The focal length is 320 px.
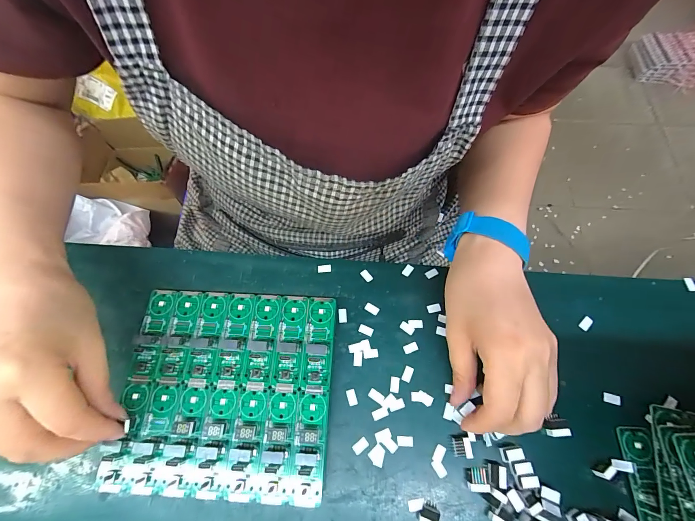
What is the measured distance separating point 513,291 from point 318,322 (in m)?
0.143

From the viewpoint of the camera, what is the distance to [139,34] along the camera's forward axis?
0.173 metres

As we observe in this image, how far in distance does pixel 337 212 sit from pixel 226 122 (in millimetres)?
90

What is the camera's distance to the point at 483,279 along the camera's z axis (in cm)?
21.7

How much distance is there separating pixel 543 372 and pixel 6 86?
47.1 cm

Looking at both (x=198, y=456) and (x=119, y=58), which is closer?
(x=119, y=58)

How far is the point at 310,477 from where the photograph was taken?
211 millimetres

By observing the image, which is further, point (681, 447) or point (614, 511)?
point (614, 511)

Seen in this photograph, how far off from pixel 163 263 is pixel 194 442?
155 mm

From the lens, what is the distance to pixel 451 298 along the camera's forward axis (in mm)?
236

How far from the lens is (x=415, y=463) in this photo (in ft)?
0.744

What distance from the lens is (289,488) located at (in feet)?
0.685

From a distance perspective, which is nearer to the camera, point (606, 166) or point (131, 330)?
point (131, 330)

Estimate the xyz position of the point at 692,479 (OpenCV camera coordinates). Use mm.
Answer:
(202, 128, 186)

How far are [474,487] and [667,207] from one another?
1614mm

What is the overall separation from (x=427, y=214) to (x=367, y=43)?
23.2 centimetres

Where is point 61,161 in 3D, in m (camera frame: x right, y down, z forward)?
(-0.251, -0.087, 0.279)

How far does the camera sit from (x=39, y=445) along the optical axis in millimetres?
172

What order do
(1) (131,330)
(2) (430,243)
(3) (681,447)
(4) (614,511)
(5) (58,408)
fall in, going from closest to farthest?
(5) (58,408) → (3) (681,447) → (4) (614,511) → (1) (131,330) → (2) (430,243)

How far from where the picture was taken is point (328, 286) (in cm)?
27.8

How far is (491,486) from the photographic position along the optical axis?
0.213m

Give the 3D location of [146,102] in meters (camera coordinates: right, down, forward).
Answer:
(-0.131, -0.103, 0.208)

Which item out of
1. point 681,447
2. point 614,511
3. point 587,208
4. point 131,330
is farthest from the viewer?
point 587,208
